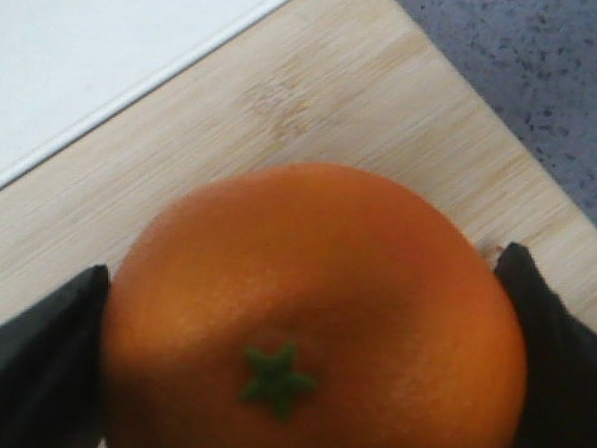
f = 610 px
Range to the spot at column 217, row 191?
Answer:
9.9 cm.
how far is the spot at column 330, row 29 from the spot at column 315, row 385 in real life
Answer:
They're about 11.0 cm apart.
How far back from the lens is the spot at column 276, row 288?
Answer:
Roughly 8.4 cm from the viewpoint.
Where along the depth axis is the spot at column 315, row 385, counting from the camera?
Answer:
It's about 8.2 cm away.
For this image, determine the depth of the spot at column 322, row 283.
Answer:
Looks like 8.4 cm.
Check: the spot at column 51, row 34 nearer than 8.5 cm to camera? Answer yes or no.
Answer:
no
